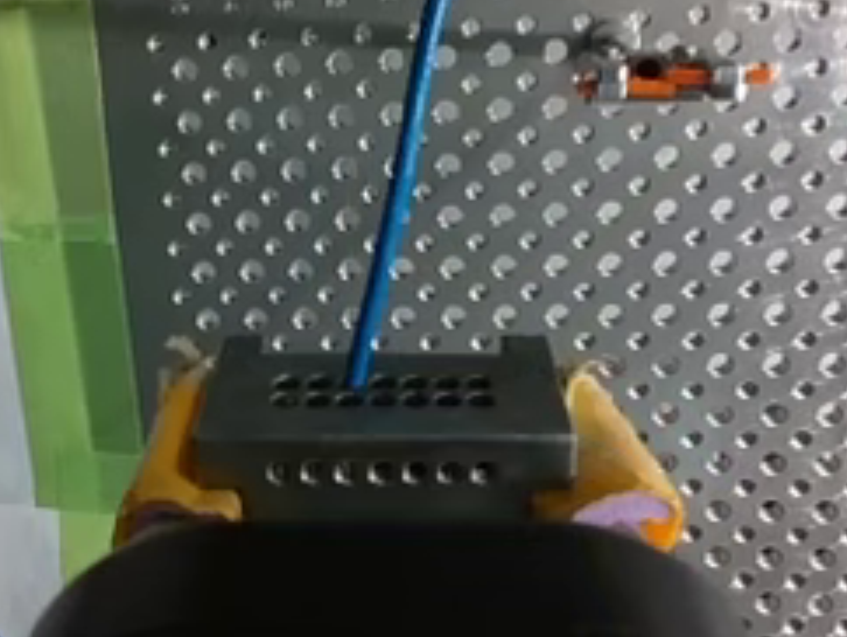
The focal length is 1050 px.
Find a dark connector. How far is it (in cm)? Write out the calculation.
Pixel: (383, 411)
Edge pixels: (194, 428), (568, 428)
Size in pixels = 568 - 194 = 374 px
Actual size: about 4.1 cm
Depth = focal length * actual size / size in pixels = 1050 * 4.1 / 374 = 11.5 cm
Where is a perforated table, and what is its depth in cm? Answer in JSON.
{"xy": [845, 344], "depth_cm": 39.4}
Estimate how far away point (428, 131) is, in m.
0.40
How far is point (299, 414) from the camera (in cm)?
11.8
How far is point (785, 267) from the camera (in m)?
0.39
